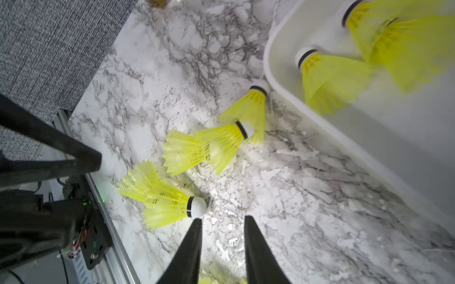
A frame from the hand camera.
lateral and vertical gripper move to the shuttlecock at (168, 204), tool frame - left: 75 mm, then down: 86 mm
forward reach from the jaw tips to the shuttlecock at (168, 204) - 94 mm
